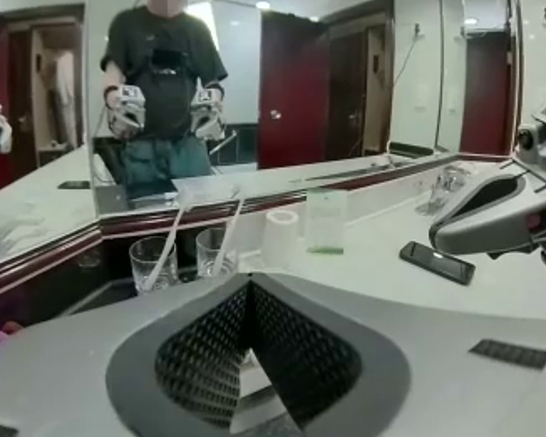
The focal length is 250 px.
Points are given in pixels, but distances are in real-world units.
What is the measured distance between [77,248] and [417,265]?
65.3 centimetres

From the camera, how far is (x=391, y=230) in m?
0.698

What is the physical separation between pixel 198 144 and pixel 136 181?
0.320m

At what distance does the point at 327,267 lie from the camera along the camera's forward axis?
1.791 ft

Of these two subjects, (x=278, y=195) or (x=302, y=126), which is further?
(x=302, y=126)

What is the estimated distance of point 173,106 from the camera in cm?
91.1

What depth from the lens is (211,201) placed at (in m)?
0.474

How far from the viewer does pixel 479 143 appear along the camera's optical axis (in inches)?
43.86

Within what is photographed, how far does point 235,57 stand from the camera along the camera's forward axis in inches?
68.12

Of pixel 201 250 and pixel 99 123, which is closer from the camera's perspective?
pixel 201 250

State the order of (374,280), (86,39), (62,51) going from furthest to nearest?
(62,51), (374,280), (86,39)

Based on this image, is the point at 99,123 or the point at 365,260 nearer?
the point at 365,260

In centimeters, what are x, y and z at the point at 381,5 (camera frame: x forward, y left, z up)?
(135.4, -85.2, 148.3)

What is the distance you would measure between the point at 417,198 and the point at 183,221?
2.803 ft

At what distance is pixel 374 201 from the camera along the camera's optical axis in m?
0.765

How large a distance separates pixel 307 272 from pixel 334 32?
7.260ft

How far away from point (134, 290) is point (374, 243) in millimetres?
539

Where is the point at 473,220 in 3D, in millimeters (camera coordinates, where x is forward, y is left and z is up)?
(177, -155, -10)

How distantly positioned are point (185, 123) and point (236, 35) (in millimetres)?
1265

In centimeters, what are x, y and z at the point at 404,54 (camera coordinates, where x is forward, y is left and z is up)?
(137.6, -93.1, 104.5)

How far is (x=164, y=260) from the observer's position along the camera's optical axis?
1.354 ft

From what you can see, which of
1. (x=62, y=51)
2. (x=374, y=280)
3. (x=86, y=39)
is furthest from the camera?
(x=62, y=51)

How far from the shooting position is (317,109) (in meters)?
2.150
